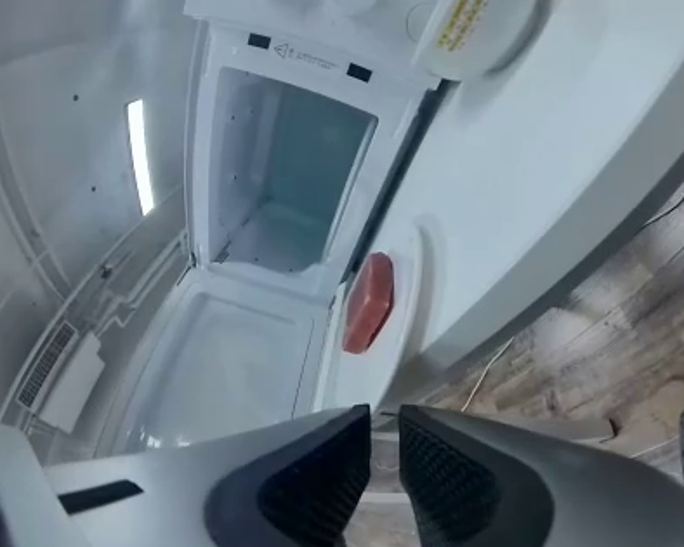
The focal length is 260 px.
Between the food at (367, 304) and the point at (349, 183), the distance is 18 cm.
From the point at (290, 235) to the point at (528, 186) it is 50 cm.
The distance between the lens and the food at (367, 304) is 16 cm.
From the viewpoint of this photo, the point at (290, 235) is 54 cm away.
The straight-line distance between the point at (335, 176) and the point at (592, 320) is 83 cm.
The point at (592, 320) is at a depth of 57 cm.
